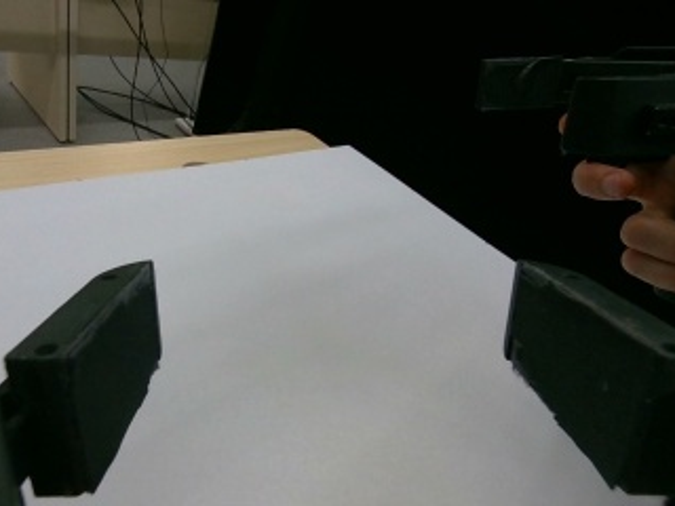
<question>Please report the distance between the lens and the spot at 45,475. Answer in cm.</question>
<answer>I'd estimate 6.1 cm.</answer>
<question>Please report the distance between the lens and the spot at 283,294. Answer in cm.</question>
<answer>I'd estimate 39.2 cm.</answer>
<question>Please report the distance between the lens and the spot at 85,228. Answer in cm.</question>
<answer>I'd estimate 36.6 cm.</answer>
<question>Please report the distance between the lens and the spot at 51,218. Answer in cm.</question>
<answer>I'd estimate 36.2 cm.</answer>
